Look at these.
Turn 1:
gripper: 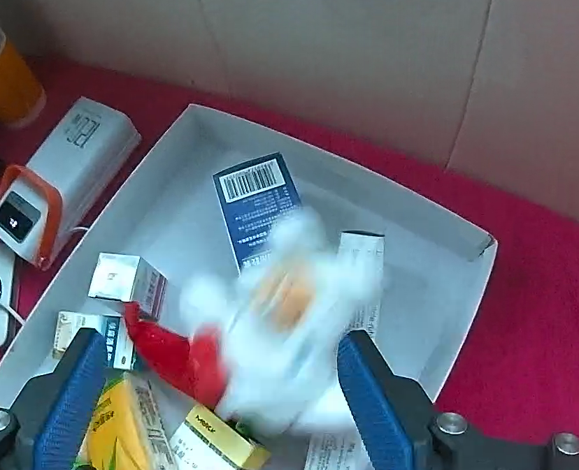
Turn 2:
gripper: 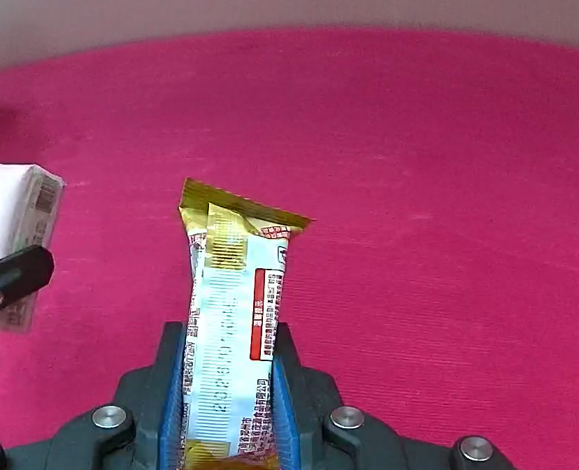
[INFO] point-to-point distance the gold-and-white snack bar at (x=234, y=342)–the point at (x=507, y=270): 0.167 m.
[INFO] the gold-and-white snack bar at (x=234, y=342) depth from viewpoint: 0.103 m.
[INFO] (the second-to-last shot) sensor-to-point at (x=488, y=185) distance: 0.318 m.
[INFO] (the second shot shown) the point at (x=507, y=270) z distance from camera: 0.208 m.
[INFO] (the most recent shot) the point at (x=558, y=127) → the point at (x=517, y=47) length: 0.070 m.
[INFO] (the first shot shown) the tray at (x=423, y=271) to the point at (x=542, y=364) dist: 0.115 m.
